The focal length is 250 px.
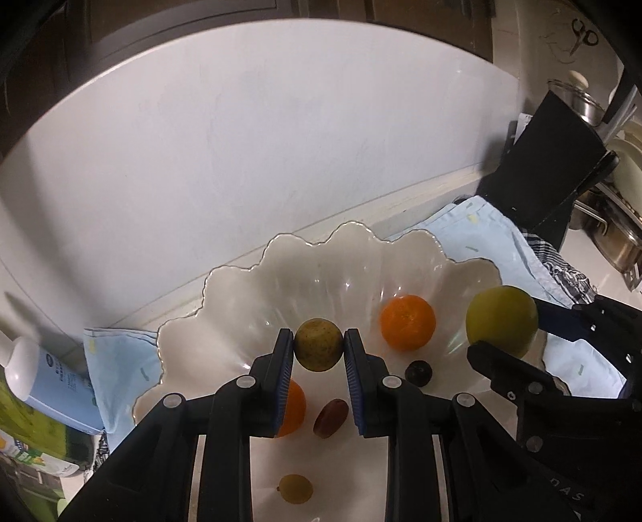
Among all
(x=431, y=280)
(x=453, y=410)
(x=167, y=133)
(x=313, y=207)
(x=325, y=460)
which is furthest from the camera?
(x=313, y=207)

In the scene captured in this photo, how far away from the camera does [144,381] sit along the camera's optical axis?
0.585 feet

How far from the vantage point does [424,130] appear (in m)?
0.23

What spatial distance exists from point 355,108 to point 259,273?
0.534 feet

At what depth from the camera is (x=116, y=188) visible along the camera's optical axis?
4.58 inches

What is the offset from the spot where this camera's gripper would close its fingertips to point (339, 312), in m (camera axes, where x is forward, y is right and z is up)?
(0.080, 0.019, 0.001)

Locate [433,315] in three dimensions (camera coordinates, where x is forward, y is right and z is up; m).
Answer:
(0.178, 0.092, -0.033)

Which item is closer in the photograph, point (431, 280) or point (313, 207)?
point (431, 280)

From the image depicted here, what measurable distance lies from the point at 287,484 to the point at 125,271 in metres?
0.20

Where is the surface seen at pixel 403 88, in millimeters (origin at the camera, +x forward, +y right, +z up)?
(178, 82, 178)

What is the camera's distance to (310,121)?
0.16 metres

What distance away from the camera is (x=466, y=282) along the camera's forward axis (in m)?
0.17

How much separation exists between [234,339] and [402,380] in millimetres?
147

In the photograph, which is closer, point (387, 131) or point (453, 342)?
point (453, 342)

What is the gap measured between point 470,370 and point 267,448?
0.17 meters

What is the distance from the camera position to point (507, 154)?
0.24m

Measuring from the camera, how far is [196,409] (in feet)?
0.22

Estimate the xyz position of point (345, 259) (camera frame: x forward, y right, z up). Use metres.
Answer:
(0.210, 0.023, 0.012)

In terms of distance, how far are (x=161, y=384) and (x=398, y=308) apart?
181 mm

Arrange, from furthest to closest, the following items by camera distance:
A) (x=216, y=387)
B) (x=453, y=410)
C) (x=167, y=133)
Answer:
1. (x=216, y=387)
2. (x=167, y=133)
3. (x=453, y=410)

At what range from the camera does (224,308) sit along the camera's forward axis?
0.18 meters

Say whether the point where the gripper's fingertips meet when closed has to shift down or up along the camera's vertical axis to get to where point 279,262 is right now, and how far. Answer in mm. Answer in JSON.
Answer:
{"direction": "up", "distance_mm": 44}

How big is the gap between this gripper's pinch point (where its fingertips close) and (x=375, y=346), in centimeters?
8.2

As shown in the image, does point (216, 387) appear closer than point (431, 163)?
Yes

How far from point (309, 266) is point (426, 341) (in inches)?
4.52

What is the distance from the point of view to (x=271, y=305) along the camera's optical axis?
203mm

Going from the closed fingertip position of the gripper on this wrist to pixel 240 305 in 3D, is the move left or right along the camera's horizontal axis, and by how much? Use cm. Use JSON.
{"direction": "left", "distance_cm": 6.3}
